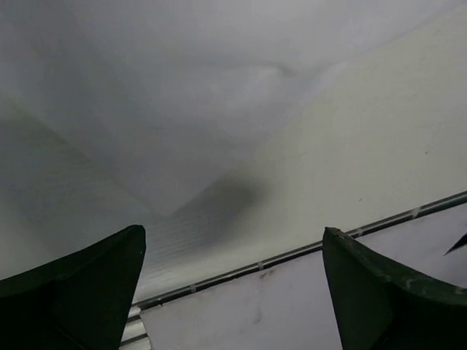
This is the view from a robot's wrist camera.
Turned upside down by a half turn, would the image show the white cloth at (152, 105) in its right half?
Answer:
yes
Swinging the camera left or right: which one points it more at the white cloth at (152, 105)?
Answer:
left
